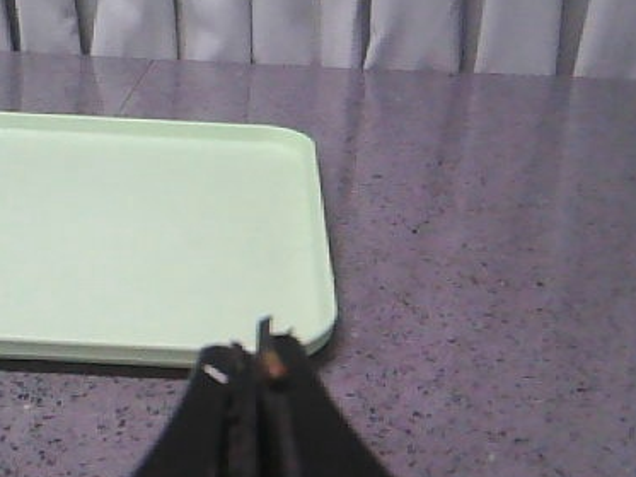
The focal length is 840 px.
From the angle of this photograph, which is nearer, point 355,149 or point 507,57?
point 355,149

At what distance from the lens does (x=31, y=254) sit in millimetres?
374

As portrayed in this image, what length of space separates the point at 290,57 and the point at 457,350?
47.3 cm

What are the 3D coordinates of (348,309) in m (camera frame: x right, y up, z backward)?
(0.013, -0.029, -0.358)

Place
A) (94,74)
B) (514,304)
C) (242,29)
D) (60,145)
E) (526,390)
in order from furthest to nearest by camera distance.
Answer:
(242,29), (94,74), (60,145), (514,304), (526,390)

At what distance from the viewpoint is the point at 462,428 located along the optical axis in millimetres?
294

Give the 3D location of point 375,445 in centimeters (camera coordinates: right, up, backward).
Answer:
(1.8, -6.6, -28.1)

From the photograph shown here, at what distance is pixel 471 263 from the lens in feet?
1.337

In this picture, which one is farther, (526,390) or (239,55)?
(239,55)

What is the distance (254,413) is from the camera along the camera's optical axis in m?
0.093

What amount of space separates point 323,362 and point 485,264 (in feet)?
0.393

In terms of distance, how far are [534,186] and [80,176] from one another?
26.3 cm

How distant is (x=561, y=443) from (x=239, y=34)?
540 millimetres

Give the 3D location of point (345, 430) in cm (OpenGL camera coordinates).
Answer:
(0.3, -2.0, -9.0)

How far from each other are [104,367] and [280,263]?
0.108 metres

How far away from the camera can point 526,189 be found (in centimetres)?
50.0

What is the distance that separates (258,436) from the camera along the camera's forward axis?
0.092 meters

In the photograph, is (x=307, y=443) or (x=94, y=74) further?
(x=94, y=74)

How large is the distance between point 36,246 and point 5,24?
0.426m

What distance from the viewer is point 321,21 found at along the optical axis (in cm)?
74.6

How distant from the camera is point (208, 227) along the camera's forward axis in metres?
0.416

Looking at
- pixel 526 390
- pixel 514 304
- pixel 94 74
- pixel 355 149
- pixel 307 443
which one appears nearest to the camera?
pixel 307 443

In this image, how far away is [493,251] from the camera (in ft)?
1.382
